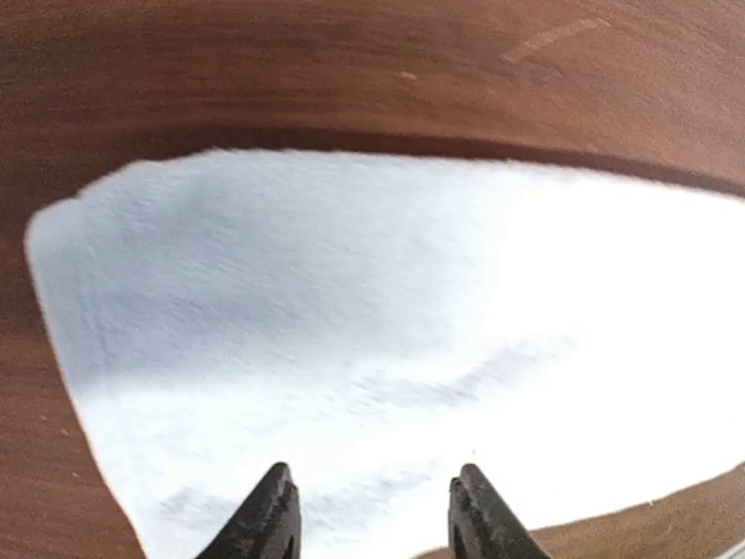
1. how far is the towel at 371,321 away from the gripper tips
58 millimeters, roughly.
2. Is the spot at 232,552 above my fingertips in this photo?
No.
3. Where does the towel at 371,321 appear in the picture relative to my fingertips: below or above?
The towel at 371,321 appears above the fingertips in the picture.
